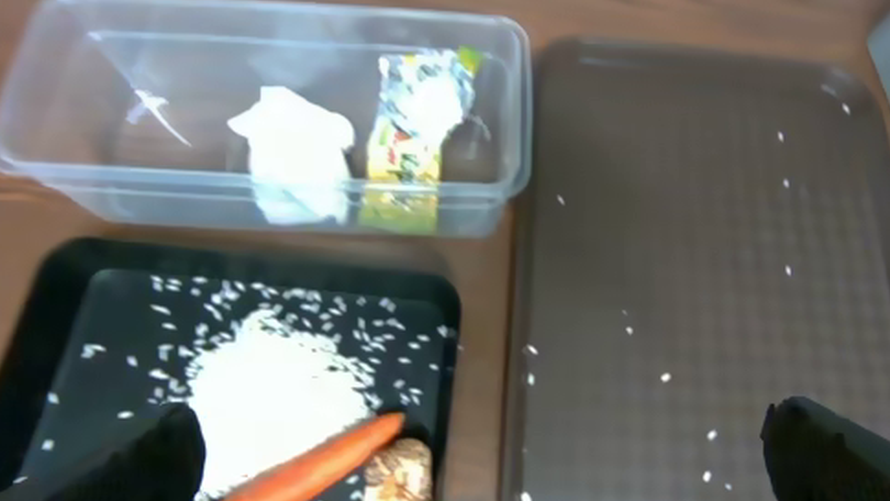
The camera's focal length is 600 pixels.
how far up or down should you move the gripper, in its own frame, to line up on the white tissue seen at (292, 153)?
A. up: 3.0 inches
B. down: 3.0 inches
B. down: 3.0 inches

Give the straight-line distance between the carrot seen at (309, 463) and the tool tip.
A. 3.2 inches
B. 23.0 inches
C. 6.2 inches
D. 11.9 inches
D. 11.9 inches

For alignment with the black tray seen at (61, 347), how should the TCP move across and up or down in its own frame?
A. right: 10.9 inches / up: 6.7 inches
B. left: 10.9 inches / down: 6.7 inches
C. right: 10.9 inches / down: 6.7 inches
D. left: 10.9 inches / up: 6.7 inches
B. left: 10.9 inches / down: 6.7 inches

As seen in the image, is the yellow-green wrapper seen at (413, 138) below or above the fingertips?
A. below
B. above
B. above

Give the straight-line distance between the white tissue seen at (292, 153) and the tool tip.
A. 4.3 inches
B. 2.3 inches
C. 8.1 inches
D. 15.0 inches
D. 15.0 inches

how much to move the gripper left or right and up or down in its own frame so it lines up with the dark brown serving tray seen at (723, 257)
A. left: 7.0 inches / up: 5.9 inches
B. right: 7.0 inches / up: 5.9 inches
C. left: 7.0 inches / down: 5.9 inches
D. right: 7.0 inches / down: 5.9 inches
D. right: 7.0 inches / down: 5.9 inches

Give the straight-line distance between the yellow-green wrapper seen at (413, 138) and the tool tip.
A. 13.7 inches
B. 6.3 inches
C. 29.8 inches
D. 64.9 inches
A. 13.7 inches

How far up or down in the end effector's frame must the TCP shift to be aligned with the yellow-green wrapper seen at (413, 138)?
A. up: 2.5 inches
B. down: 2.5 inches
B. down: 2.5 inches

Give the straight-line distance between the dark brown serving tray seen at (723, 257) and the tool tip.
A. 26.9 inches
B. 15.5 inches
B. 15.5 inches

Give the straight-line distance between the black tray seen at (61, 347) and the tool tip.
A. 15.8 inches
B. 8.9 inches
A. 15.8 inches

